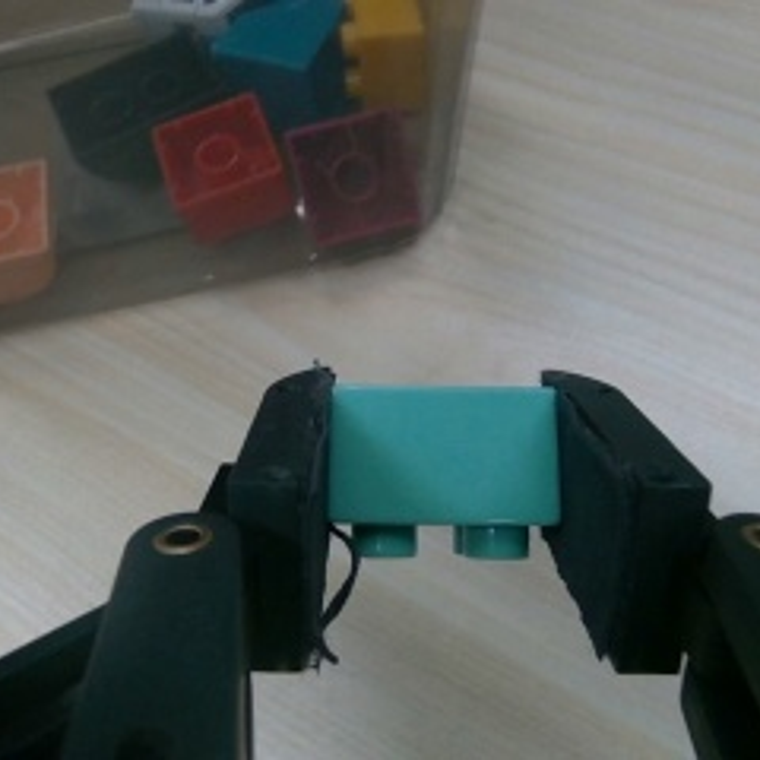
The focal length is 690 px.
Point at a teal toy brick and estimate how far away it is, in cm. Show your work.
Pixel: (441, 451)
Opposite edges: (444, 387), (444, 524)
Apparent span = 524 - 387 = 137 px
Physical span: about 1.8 cm
Distance from the camera = focal length * physical span / apparent span = 690 * 1.8 / 137 = 9.1 cm
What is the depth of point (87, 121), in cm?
20.6
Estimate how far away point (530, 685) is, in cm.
15.8
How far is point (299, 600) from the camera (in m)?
0.075
